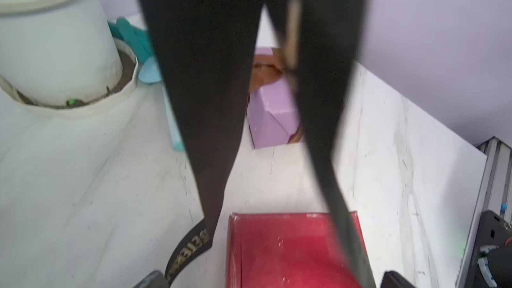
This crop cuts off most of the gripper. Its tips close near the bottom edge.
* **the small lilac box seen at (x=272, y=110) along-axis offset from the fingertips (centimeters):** 22
